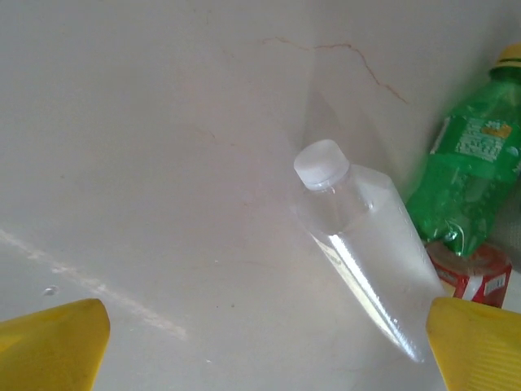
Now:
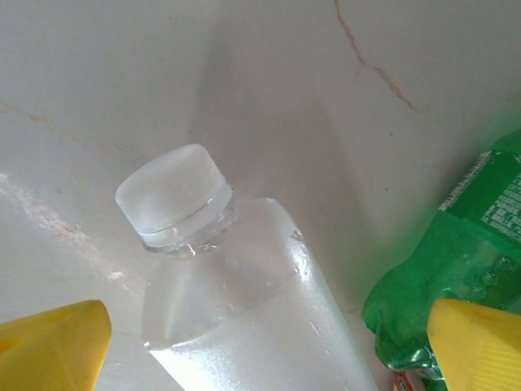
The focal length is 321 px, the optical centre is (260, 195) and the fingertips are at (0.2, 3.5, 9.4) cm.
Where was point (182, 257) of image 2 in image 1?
[328, 193]
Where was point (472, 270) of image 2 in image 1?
[454, 185]
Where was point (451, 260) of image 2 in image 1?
[442, 182]
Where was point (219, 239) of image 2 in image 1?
[343, 184]
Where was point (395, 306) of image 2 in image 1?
[420, 213]
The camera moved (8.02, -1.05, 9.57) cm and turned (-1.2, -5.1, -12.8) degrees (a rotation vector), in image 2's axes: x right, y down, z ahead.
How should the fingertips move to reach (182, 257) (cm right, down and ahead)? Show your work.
In image 1: (328, 193)
Lens distortion: small
Corrected for the turn = (328, 193) rotated by (1.2, 5.1, 12.8) degrees = (358, 205)
Disparity in x = 358 − 182 = 176 px
Pixels from centre = 358 − 260 = 98 px
Depth = (focal length × move right − pixels from centre × move ahead) / disparity = (321 × 8.02 − 98 × 9.57) / 176 = (2574.42 − 937.86) / 176 = 1636.56 / 176 = 9.3 cm
Right of the camera = (x − centre x) × depth / focal length = (182 − 260) × 9.3 / 321 = -2.3 cm
Down from the camera = (y − centre y) × depth / focal length = (257 − 195) × 9.3 / 321 = 1.8 cm
Offset = (right, down, depth) − fingertips = (-2.3, 1.8, 9.3) − (0.2, 3.5, 9.4) = (-2.5, -1.7, -0.1) cm
Between the fingers? maybe
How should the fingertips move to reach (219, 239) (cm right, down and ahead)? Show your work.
In image 1: (343, 184)
Lens distortion: small
Corrected for the turn = (343, 184) rotated by (1.2, 5.1, 12.8) degrees = (375, 199)
Disparity in x = 375 − 219 = 156 px
Pixels from centre = 375 − 260 = 115 px
Depth = (focal length × move right − pixels from centre × move ahead) / disparity = (321 × 8.02 − 115 × 9.57) / 156 = (2574.42 − 1100.55) / 156 = 1473.87 / 156 = 9.4 cm
Right of the camera = (x − centre x) × depth / focal length = (219 − 260) × 9.4 / 321 = -1.2 cm
Down from the camera = (y − centre y) × depth / focal length = (239 − 195) × 9.4 / 321 = 1.3 cm
Offset = (right, down, depth) − fingertips = (-1.2, 1.3, 9.4) − (0.2, 3.5, 9.4) = (-1.4, -2.2, 0.0) cm
Between the fingers? no
